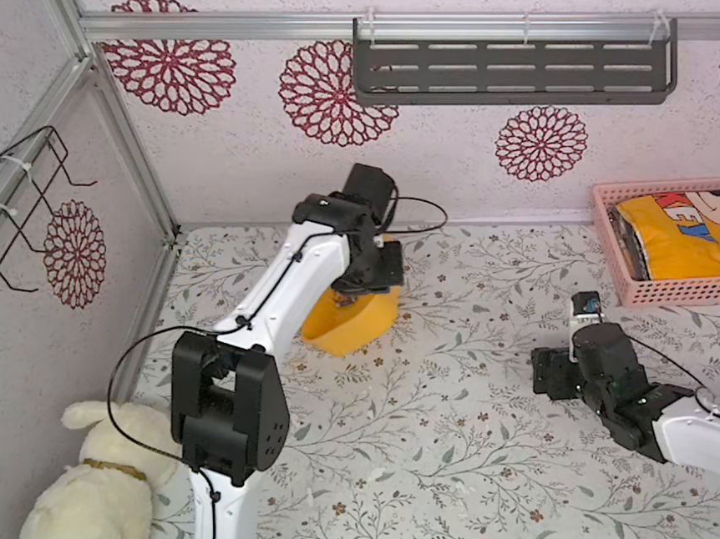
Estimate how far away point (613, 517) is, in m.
0.874
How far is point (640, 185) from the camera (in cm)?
121.8
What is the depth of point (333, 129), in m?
1.118
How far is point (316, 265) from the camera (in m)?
0.638
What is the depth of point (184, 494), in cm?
89.9
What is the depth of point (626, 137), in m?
1.143
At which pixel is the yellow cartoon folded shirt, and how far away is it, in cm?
(705, 234), 112.0 cm
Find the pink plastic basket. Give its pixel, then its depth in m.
(632, 291), 1.070 m
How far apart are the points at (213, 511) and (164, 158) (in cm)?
77.6
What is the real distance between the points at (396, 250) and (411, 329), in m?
0.253
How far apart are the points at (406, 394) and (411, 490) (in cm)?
15.9
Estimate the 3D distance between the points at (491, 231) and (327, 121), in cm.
38.2
